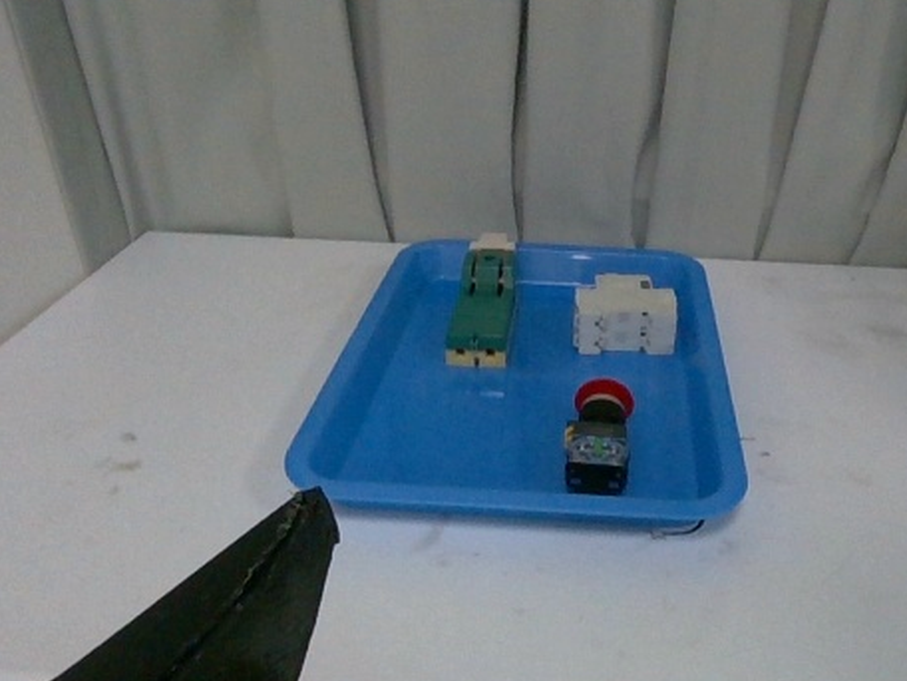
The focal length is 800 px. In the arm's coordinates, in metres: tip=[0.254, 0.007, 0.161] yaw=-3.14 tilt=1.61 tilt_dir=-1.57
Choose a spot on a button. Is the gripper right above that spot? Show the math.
Button: at (601, 437)
Where the gripper would land: below the picture
Gap right in the picture ≈ 0.017 m
Gap up in the picture ≈ 0.305 m
Picture right, in the arm's axes = (cos(yaw), sin(yaw)) = (cos(-3.14), sin(-3.14)) = (-1.000, -0.002)
Picture up, in the arm's axes = (-sin(yaw), cos(yaw)) = (0.002, -1.000)
Move = gap right × picture right + gap up × picture up = 0.017 × (-1.000, -0.002) + 0.305 × (0.002, -1.000) = (-0.016, -0.305) m
New position = tip + move = (0.254, 0.007) + (-0.016, -0.305) = (0.238, -0.298) m
Length of the move = √((-0.016)² + (-0.305)²) = 0.305 m
Lined up (within 0.02 m)? 0.305 ≥ 0.02, so no
